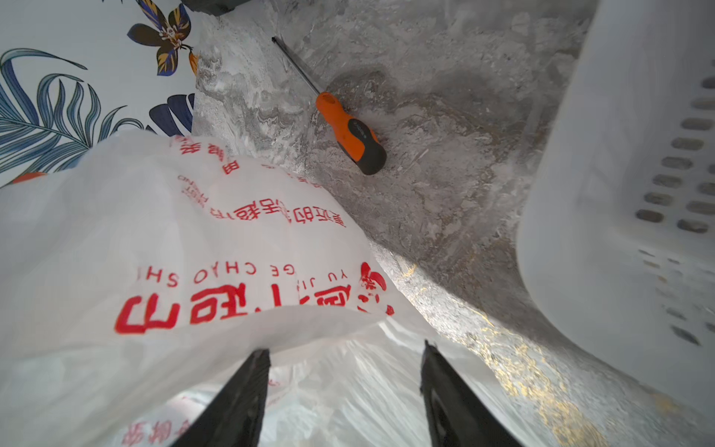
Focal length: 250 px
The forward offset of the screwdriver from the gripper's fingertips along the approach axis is 179 mm.
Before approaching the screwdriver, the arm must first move 7 mm to the right and 47 mm up.
